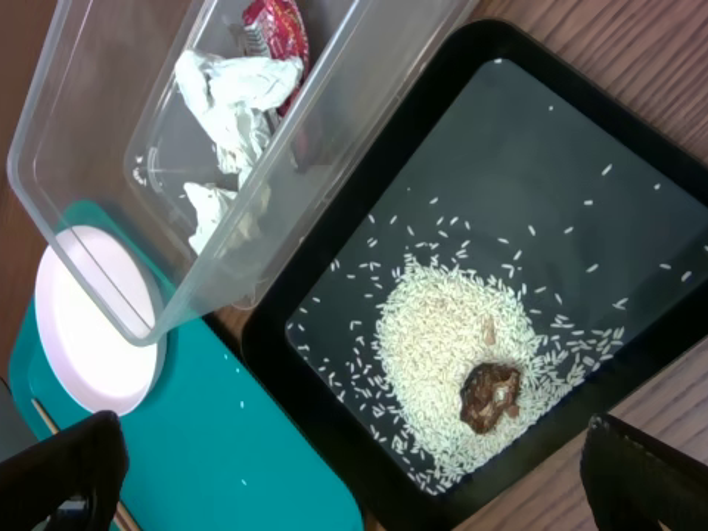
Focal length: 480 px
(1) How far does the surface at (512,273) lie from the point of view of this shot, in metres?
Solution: 0.286 metres or so.
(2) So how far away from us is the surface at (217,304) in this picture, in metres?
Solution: It's 0.339 metres away.
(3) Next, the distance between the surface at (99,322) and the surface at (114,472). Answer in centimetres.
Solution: The distance is about 44.5 centimetres.
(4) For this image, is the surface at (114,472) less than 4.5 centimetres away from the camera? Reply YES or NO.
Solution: NO.
